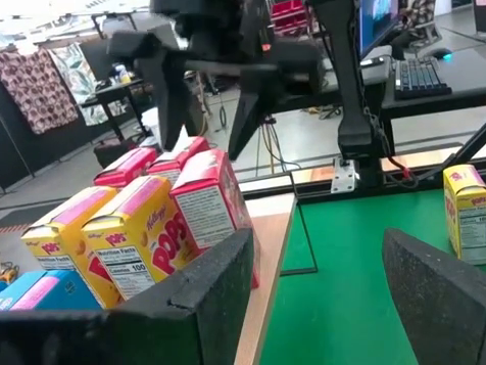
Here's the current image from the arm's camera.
> Could you tell me the side and height adjustment to line the gripper up with the blue box at <53, 289>? Answer in a sentence.
In the wrist camera view, aligning the jaws with the blue box at <53, 289> takes a move of 14 centimeters to the left and 6 centimeters down.
> Checking: how far is the yellow cereal box at <135, 231> from my camera right now? Answer in a sentence.
The scene depth at the yellow cereal box at <135, 231> is 25 centimeters.
> is it lined up with the red box at <205, 192> within 4 centimeters or not
Return a boolean.
False
> Please say if the yellow cereal box at <135, 231> is on the left or right of the tool. Answer in a sentence.
From the hand's current position, the yellow cereal box at <135, 231> is to the left.
> Along the line the hand is pointing, how far ahead of the fingertips does the red box at <205, 192> lie? Answer in a sentence.
The forward offset of the red box at <205, 192> from the gripper's fingertips along the gripper's pointing direction is 15 centimeters.
> Please estimate how far the blue box at <53, 289> lies ahead of the gripper tips along its pointing axis. Answer in a sentence.
Counting only the direction the gripper points, the blue box at <53, 289> is ahead of the jaw tips by 6 centimeters.
